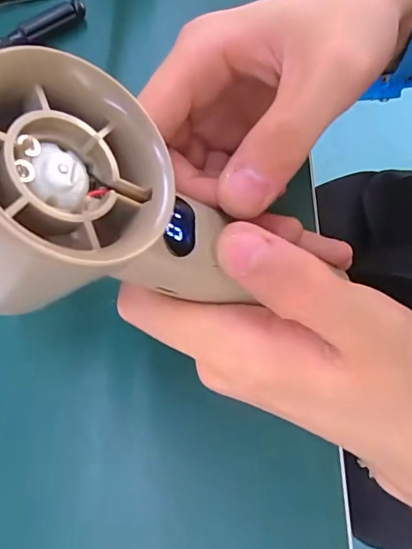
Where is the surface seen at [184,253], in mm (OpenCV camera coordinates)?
(-7, -7, 134)

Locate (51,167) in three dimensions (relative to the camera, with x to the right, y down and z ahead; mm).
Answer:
(-40, -28, 105)

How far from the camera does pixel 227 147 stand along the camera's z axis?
0.19m

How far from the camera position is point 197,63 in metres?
0.14

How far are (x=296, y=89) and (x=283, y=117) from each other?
0.01m

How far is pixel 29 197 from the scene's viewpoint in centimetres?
9.5

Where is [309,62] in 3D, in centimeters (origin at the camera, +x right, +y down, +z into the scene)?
(3.4, -7.1, 14.2)

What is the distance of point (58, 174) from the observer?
0.10m

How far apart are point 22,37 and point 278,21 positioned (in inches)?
6.90

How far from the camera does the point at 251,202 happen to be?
0.475 feet

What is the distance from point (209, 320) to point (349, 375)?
0.04 metres

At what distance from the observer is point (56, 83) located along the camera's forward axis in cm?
10.8

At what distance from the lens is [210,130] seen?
7.09 inches

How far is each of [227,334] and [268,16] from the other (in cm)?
11.1

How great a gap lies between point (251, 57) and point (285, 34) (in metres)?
0.01

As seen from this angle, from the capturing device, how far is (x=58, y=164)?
10.6 centimetres

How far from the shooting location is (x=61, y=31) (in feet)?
0.82
